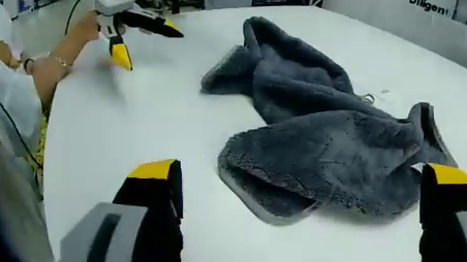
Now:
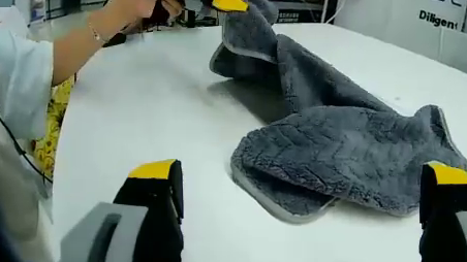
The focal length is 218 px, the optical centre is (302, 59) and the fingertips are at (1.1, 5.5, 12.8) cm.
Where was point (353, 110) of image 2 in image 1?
[341, 115]
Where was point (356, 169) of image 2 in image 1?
[341, 174]
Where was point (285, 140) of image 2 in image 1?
[270, 143]
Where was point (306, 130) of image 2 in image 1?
[292, 134]
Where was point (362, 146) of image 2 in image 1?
[348, 151]
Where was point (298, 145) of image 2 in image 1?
[282, 149]
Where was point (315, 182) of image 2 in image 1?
[297, 187]
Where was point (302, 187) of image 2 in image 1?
[285, 189]
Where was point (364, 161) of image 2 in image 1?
[350, 166]
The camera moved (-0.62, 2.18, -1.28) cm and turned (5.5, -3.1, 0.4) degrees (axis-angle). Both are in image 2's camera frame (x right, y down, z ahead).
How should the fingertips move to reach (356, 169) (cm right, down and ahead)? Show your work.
Same point in image 1: (341, 174)
Lens distortion: large, but it mostly cancels out here
Corrected for the turn = (341, 174) rotated by (-5.5, 3.1, -0.4) degrees = (357, 204)
Parallax in y = 204 − 169 = 35 px
Pixels from centre = 204 − 59 = 145 px
Depth = (focal length × move down − pixels from centre × move ahead) / parallax = (218 × 2.18 − 145 × (-1.28)) / 35 = (475.24 − (-185.6)) / 35 = 660.84 / 35 = 18.9 cm
Right of the camera ≈ 5.3 cm
Down from the camera ≈ 10.8 cm
Offset = (right, down, depth) − fingertips = (5.3, 10.8, 18.9) − (1.1, 5.5, 12.8) = (4.2, 5.3, 6.1) cm
Between the fingers? no
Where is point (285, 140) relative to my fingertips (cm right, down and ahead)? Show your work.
Same point in image 1: (270, 143)
Lens distortion: small
Corrected for the turn = (270, 143) rotated by (-5.5, 3.1, -0.4) degrees = (282, 168)
Parallax in y = 168 − 140 = 28 px
Pixels from centre = 168 − 59 = 109 px
Depth = (focal length × move down − pixels from centre × move ahead) / parallax = (218 × 2.18 − 109 × (-1.28)) / 28 = (475.24 − (-139.52)) / 28 = 614.76 / 28 = 22.0 cm
Right of the camera ≈ -1.8 cm
Down from the camera ≈ 8.7 cm
Offset = (right, down, depth) − fingertips = (-1.8, 8.7, 22.0) − (1.1, 5.5, 12.8) = (-2.9, 3.2, 9.2) cm
Between the fingers? no
